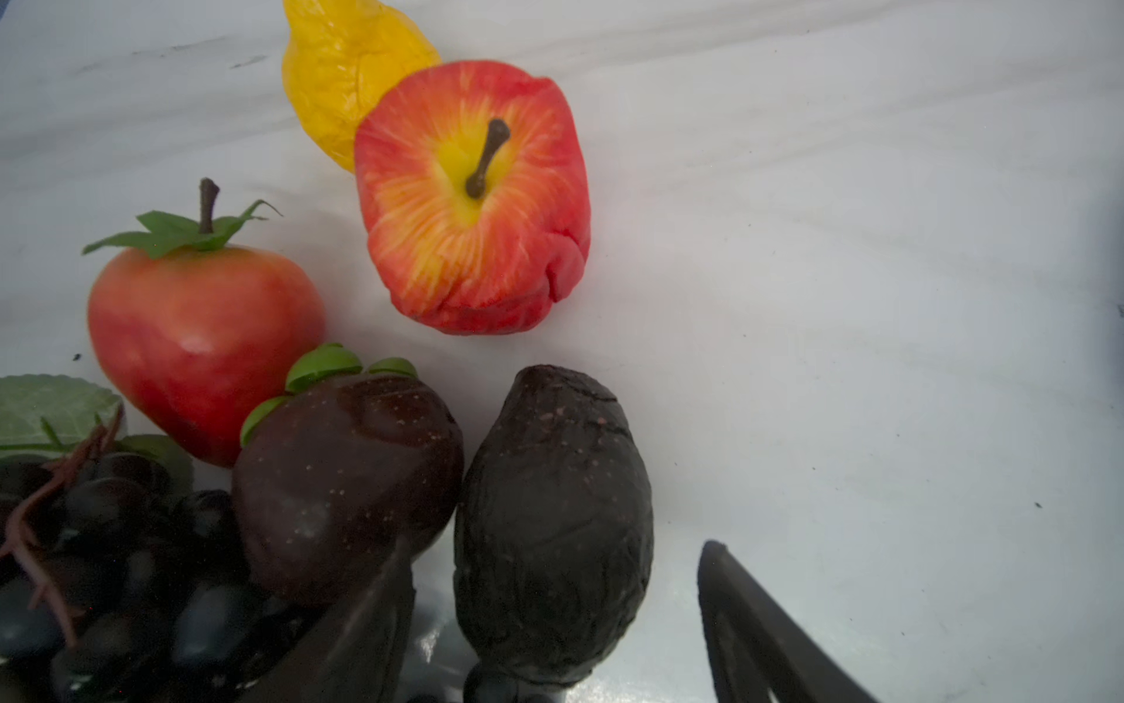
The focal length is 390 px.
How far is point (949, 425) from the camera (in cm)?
14.2
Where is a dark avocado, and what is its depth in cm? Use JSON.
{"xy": [552, 523], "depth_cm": 9.0}
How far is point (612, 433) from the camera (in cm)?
10.7
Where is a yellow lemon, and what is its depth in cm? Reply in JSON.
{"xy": [346, 73], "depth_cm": 11.7}
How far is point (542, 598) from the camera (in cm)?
8.7
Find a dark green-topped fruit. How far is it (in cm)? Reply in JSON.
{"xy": [346, 481], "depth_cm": 9.4}
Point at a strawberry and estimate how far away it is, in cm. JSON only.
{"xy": [201, 340], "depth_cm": 10.8}
